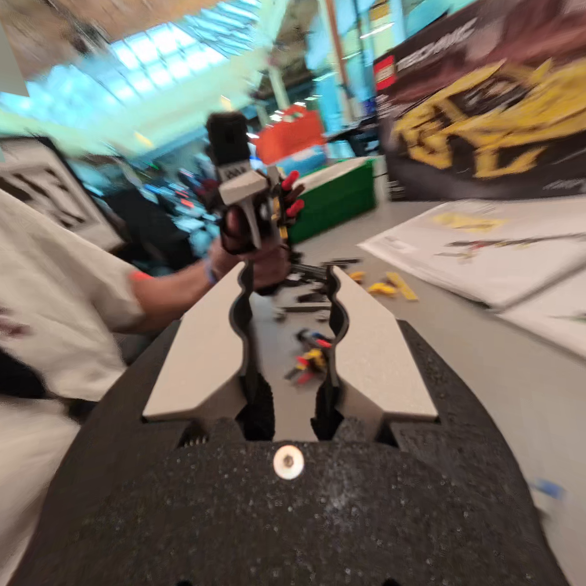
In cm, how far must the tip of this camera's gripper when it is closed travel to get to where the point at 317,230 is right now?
44.9

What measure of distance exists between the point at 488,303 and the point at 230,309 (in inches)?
9.96

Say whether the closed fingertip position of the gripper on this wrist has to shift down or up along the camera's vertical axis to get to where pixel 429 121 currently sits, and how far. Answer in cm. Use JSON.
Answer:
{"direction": "up", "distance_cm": 28.3}

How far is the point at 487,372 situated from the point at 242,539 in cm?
22.8

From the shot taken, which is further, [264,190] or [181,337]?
[264,190]

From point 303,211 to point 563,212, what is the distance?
0.40 meters

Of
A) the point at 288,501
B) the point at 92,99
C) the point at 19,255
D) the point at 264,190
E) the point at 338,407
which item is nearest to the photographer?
the point at 288,501

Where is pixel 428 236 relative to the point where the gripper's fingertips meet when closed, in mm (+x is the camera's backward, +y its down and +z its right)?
(-243, -76, 220)

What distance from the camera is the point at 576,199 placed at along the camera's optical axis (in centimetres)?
29.3

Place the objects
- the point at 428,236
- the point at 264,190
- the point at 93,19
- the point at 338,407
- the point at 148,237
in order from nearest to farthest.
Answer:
the point at 338,407
the point at 264,190
the point at 428,236
the point at 148,237
the point at 93,19

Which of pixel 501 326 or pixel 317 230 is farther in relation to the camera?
pixel 317 230

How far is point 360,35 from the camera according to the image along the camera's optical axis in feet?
14.15

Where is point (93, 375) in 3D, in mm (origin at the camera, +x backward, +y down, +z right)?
(-274, 92, -222)

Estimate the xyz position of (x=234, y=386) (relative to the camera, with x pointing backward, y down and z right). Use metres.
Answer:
(-0.069, 0.026, -0.016)

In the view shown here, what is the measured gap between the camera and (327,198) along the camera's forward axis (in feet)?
1.78

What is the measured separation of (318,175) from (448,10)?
16.320ft

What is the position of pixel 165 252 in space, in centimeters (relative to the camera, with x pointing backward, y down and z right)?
(-126.0, -20.7, -65.5)

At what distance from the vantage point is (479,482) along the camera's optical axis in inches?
1.96

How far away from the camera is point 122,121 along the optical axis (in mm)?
4729

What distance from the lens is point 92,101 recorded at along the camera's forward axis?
168.59 inches

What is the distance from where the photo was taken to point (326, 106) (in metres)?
5.00

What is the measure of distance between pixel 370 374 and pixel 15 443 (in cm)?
28.0

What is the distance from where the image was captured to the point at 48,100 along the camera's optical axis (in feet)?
12.92

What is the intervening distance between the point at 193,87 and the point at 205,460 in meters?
6.49

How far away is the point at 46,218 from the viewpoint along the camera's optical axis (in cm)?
32.3

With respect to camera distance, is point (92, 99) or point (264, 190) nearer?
point (264, 190)

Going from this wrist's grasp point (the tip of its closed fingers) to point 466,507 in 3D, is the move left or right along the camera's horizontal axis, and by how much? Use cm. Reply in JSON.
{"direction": "right", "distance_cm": 3.2}
